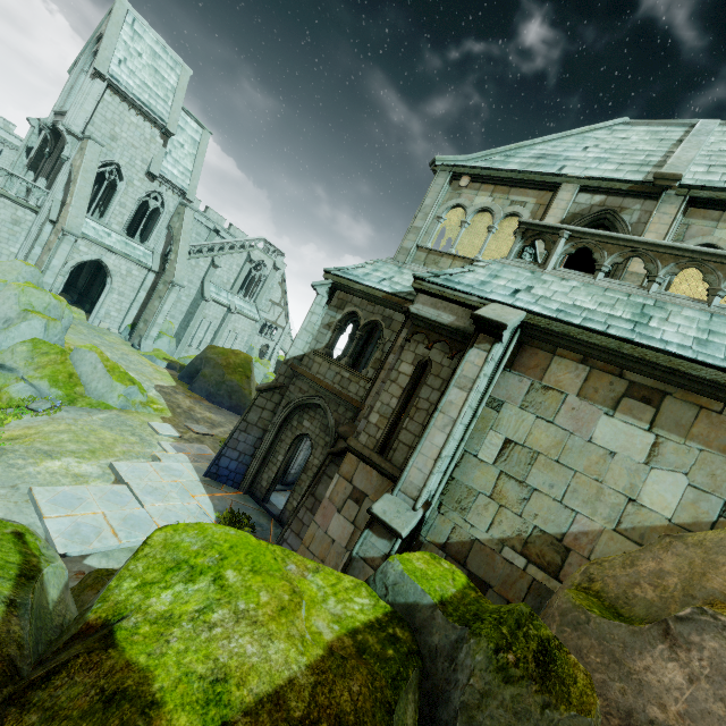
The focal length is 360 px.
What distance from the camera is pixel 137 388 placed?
16.7 m

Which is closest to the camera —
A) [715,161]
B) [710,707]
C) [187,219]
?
[710,707]

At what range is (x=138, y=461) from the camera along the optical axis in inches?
476

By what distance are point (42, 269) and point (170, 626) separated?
87.4ft

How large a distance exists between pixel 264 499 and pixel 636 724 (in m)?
11.3

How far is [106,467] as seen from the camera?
35.7 ft

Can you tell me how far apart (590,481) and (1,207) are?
33192mm

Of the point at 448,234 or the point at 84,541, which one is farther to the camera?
the point at 448,234

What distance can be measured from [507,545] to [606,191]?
10.2 metres

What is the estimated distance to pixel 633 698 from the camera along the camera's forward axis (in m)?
3.40

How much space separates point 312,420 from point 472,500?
671cm

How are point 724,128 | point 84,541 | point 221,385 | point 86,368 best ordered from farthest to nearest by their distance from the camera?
point 221,385, point 86,368, point 724,128, point 84,541

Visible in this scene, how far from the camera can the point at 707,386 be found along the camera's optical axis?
19.0 feet

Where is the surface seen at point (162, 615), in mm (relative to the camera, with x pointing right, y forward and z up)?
(-1341, 2432, -1691)

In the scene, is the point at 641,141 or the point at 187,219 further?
the point at 187,219

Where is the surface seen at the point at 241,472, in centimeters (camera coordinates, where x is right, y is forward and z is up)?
(-437, 1300, -392)

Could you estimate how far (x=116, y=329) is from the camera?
2912 cm

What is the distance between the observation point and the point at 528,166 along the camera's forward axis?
12664 millimetres

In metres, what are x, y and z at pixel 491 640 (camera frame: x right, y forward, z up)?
(1.08, 3.04, -2.32)

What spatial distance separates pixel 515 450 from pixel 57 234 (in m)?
27.4

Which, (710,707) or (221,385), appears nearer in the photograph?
(710,707)

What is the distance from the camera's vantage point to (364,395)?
11.5 meters

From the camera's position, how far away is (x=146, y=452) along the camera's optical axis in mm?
12914
